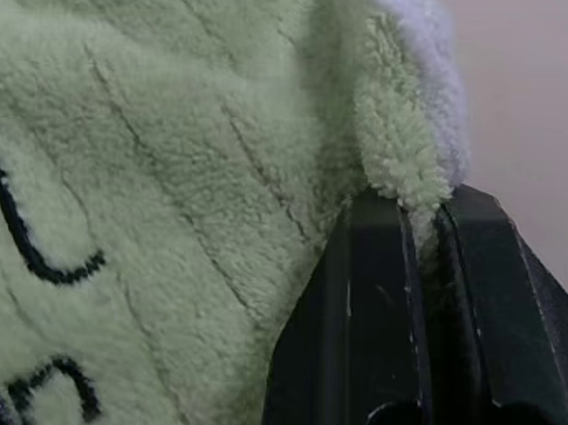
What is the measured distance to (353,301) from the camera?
0.236ft

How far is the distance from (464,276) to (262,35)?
0.057 meters

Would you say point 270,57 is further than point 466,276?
Yes

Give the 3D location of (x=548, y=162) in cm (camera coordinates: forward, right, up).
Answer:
(9.0, 3.8, 0.7)

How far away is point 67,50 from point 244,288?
0.162 feet

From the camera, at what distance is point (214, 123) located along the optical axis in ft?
0.335

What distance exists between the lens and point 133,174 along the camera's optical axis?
10.3 cm

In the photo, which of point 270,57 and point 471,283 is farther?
point 270,57

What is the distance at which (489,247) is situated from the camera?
0.281 ft

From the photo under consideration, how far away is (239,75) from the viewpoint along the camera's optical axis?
108mm

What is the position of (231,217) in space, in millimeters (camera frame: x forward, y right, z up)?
(100, -8, -1)

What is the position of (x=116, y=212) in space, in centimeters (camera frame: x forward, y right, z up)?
(10.2, -2.5, 0.0)

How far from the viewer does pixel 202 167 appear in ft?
0.331

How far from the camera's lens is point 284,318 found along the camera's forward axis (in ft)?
0.309

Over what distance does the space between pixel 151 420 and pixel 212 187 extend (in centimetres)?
3.3

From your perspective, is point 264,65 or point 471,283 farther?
point 264,65

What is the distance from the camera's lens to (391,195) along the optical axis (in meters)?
0.089

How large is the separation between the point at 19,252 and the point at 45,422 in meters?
0.025

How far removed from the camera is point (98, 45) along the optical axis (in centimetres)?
10.8

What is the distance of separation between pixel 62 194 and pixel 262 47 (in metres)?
0.040

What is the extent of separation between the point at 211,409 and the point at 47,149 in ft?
0.156
